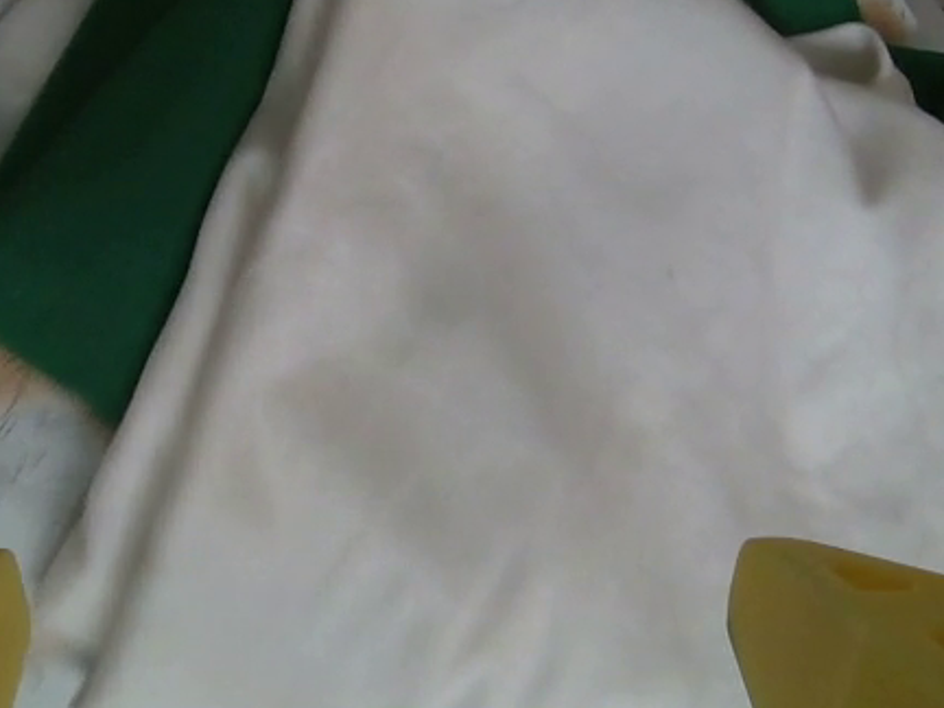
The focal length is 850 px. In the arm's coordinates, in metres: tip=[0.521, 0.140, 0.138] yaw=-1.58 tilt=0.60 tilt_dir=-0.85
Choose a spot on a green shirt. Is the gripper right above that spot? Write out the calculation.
Green shirt: at (92, 204)
Going straight down, the gripper lands at: (189, 428)
Gap right in the picture: about -0.015 m
Gap up in the picture: about 0.044 m
Picture right, in the arm's axes = (cos(yaw), sin(yaw)) = (cos(-1.58), sin(-1.58)) = (-0.009, -1.000)
Picture up, in the arm's axes = (-sin(yaw), cos(yaw)) = (1.000, -0.009)
Move = gap right * picture right + gap up * picture up = -0.015 * (-0.009, -1.000) + 0.044 * (1.000, -0.009) = (0.044, 0.015) m
Goal = tip + move = (0.521, 0.140) + (0.044, 0.015) = (0.565, 0.155) m
Length of the move = sqrt(0.044^2 + 0.015^2) = 0.046 m
Lined up (within 0.02 m)? 0.046 >= 0.02, so no
